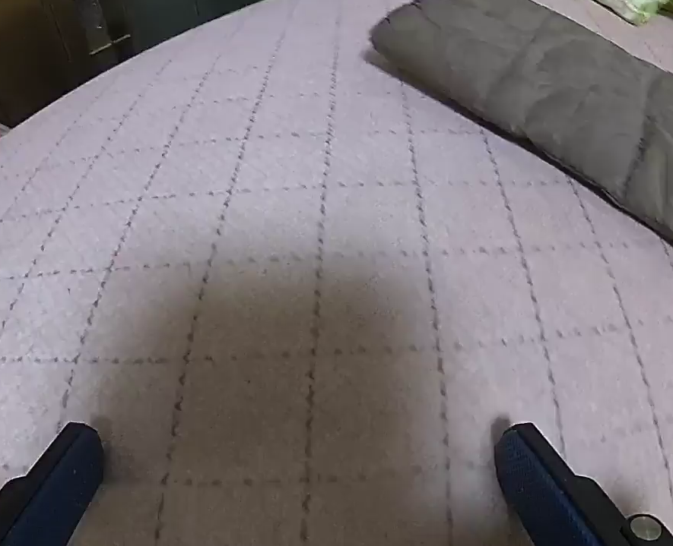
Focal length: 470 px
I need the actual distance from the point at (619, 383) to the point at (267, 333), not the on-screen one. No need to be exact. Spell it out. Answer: ten centimetres
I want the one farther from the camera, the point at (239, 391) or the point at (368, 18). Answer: the point at (368, 18)
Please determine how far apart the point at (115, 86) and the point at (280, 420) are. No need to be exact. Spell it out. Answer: twenty-two centimetres
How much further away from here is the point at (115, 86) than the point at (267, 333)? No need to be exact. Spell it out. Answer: ten centimetres
